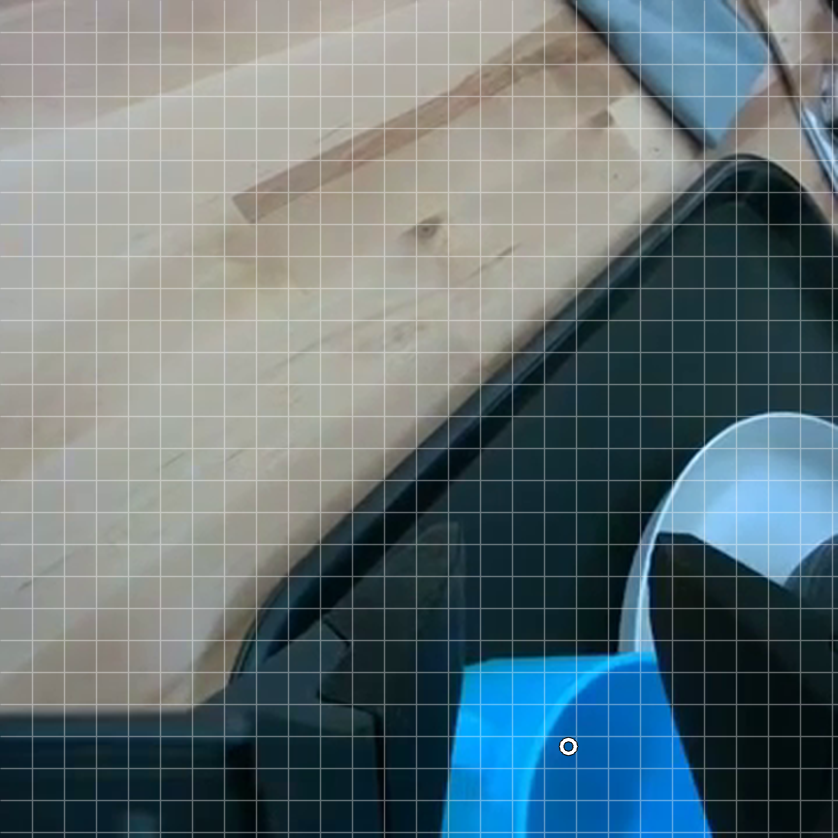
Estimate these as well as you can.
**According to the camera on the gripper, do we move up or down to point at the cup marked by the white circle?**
down

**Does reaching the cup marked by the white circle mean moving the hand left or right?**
right

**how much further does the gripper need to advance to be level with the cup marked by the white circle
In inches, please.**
5.2 inches

